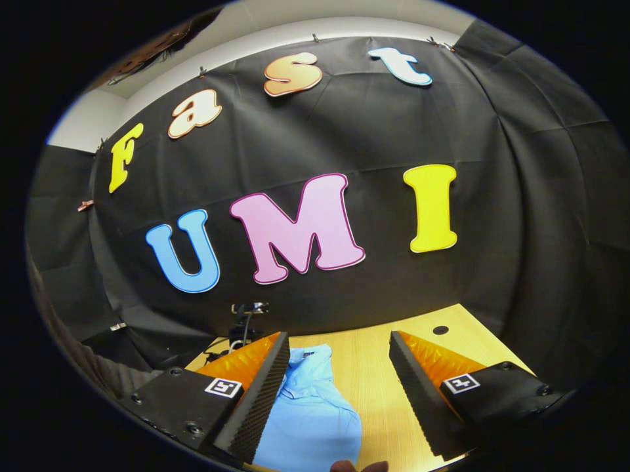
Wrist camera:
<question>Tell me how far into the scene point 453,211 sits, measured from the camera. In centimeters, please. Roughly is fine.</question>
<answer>approx. 58cm</answer>
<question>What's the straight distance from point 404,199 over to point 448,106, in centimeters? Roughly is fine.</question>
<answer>approx. 46cm</answer>
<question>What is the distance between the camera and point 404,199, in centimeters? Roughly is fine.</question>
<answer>approx. 59cm</answer>
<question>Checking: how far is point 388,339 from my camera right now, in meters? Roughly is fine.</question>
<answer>approx. 0.60m</answer>
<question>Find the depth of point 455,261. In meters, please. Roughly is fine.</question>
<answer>approx. 0.61m</answer>
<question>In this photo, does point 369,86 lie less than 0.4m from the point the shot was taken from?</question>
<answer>no</answer>
